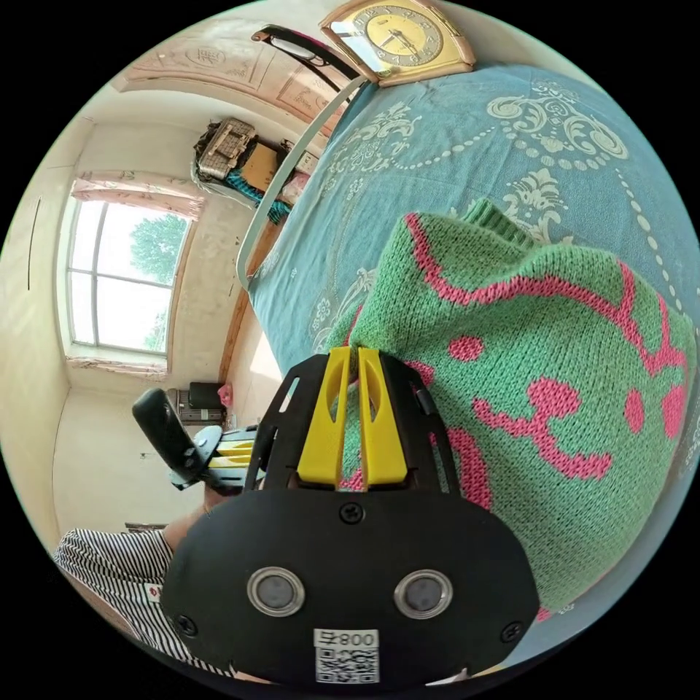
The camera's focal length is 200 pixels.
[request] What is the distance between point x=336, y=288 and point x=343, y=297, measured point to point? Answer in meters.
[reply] 0.033 m
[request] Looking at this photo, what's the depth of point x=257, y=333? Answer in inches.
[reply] 99.2 in
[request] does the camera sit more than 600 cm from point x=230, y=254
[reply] no
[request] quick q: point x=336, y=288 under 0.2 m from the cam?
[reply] no
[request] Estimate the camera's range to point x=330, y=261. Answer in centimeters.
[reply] 40.2 cm
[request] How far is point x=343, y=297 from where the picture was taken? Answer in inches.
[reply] 14.1 in
